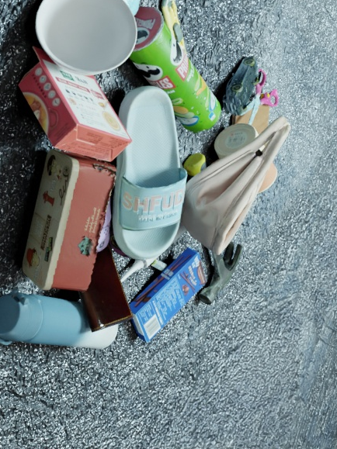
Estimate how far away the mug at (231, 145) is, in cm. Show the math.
Edge pixels: (221, 131), (276, 178)
Physical size ≈ 12.7 cm
Apparent size = √((276 − 221)² + (178 − 131)²) = 72 px
Focal length ≈ 710 px
Depth = focal length × physical size / apparent size = 710 × 12.7 / 72 = 125.2 cm
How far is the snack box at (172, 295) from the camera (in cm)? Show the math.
Edge pixels: (200, 259), (134, 327)
Physical size ≈ 16.2 cm
Apparent size = √((200 − 134)² + (327 − 259)²) = 95 px
Depth = focal length × physical size / apparent size = 710 × 16.2 / 95 = 121.1 cm
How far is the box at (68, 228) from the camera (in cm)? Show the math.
Edge pixels: (79, 157), (47, 290)
Physical size ≈ 17.4 cm
Apparent size = √((79 − 47)² + (290 − 157)²) = 137 px
Depth = focal length × physical size / apparent size = 710 × 17.4 / 137 = 90.2 cm
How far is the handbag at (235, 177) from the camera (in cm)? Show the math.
Edge pixels: (283, 117), (208, 248)
Physical size ≈ 24.0 cm
Apparent size = √((283 − 208)² + (248 − 117)²) = 151 px
Depth = focal length × physical size / apparent size = 710 × 24.0 / 151 = 112.8 cm
